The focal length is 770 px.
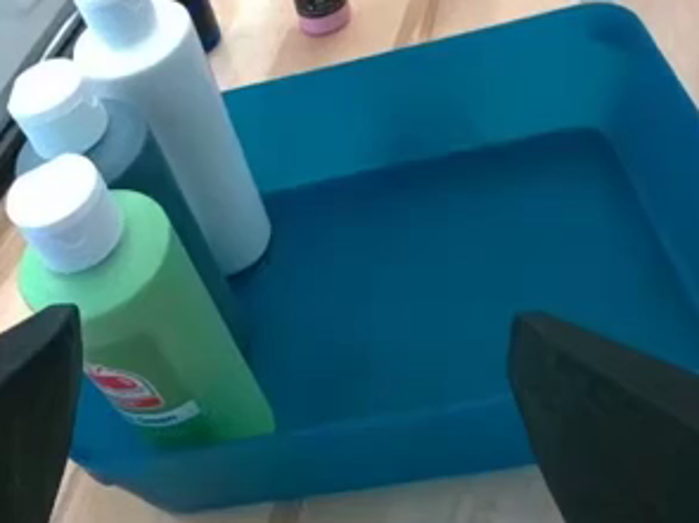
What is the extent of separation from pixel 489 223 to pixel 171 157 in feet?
0.51

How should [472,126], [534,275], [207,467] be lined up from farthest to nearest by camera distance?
[472,126] → [534,275] → [207,467]

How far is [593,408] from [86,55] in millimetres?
246

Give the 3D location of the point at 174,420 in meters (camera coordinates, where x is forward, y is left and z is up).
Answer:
(0.261, 0.061, -0.054)

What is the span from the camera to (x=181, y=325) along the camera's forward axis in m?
0.24

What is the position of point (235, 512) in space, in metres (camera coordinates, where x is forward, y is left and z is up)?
(0.312, 0.047, -0.100)

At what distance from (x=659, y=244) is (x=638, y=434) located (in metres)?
0.29

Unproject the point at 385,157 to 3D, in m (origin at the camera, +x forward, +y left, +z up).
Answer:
(0.405, -0.017, 0.055)

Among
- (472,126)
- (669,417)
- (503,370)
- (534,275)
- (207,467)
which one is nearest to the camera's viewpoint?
(669,417)

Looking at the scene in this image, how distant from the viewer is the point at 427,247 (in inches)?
14.76

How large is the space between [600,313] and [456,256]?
6.6 cm

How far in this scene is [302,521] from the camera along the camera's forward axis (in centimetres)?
30.6

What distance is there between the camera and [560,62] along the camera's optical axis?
0.38 metres

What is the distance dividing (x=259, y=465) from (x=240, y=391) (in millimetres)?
28

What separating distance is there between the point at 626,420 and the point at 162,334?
0.546 feet

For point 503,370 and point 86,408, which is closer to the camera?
point 86,408

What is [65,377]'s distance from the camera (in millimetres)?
95

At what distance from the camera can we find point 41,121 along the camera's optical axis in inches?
8.95

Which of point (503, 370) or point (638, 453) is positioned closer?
point (638, 453)

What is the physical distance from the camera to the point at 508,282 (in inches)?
14.02

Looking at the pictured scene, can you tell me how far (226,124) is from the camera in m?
0.32

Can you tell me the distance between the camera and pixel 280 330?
1.180ft

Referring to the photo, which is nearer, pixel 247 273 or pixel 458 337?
pixel 458 337
